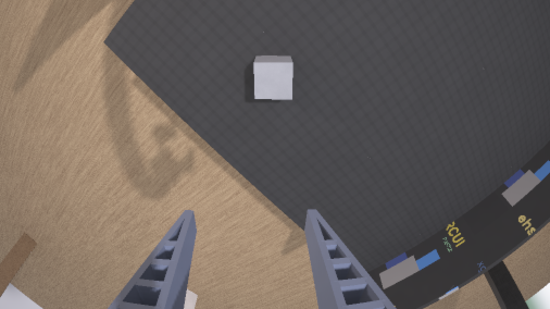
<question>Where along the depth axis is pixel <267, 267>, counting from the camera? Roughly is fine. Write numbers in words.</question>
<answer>five feet</answer>
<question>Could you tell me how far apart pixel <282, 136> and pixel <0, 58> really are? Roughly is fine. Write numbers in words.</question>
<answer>five feet</answer>
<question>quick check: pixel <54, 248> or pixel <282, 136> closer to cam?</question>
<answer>pixel <282, 136></answer>
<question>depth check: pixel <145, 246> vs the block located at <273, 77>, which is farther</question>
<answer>pixel <145, 246></answer>
